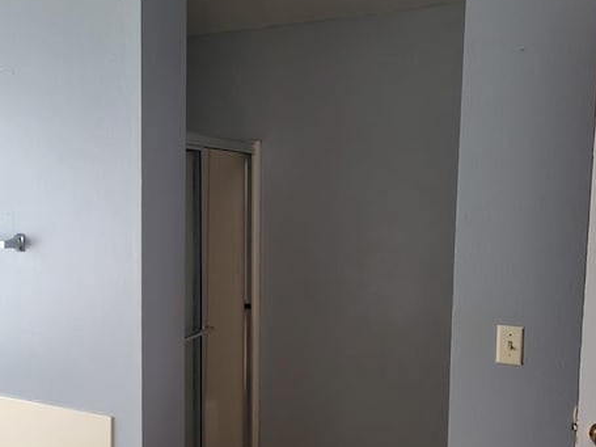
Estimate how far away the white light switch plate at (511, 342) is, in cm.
157.7
